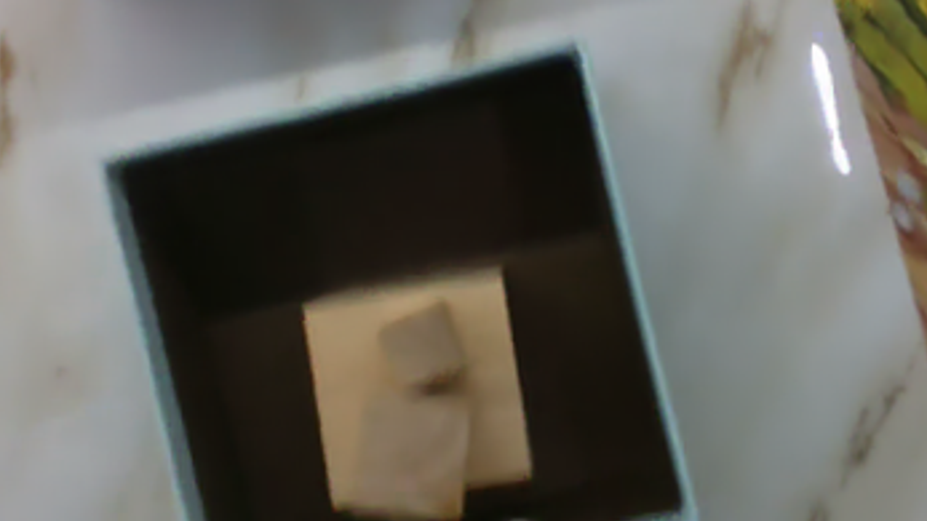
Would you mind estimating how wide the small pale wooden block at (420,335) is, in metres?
About 0.020 m.
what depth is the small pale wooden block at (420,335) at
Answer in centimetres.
About 33.9 cm.
